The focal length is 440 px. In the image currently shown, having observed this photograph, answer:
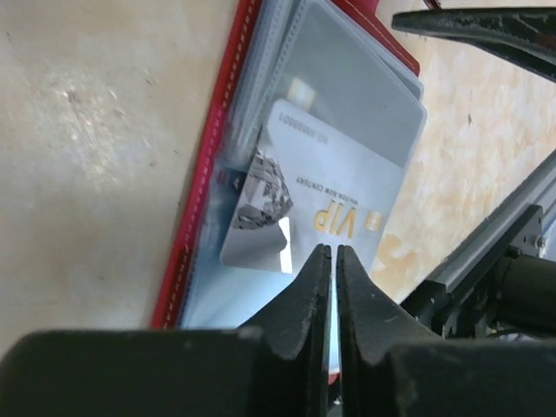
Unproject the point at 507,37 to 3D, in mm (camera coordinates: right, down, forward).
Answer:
(61, -46, 108)

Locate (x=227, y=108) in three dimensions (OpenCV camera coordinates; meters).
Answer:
(-0.015, -0.031, 0.136)

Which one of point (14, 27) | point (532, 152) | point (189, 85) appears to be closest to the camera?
point (14, 27)

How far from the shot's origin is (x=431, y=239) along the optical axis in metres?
0.256

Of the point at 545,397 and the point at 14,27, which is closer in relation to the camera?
the point at 545,397

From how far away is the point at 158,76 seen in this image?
12.2cm

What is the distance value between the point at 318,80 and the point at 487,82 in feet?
0.589

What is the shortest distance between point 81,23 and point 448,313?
25.5 centimetres

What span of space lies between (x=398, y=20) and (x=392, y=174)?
70 millimetres

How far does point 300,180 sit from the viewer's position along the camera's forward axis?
149mm

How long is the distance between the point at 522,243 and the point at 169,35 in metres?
0.344

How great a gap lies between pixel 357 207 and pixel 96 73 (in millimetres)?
104

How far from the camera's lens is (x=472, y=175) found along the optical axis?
281 mm

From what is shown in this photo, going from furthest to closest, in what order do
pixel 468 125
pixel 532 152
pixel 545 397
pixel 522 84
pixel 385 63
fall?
pixel 532 152
pixel 522 84
pixel 468 125
pixel 385 63
pixel 545 397

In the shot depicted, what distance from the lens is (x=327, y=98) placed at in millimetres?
148

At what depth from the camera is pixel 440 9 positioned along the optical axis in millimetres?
124

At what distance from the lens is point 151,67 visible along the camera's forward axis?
4.74 inches

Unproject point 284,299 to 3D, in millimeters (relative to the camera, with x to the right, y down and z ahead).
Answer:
(2, 20, 97)

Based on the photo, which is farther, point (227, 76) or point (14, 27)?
point (227, 76)

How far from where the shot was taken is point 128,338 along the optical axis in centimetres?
3.5

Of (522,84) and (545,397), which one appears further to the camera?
(522,84)

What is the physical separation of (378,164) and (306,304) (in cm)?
10.0

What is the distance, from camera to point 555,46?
0.098 metres
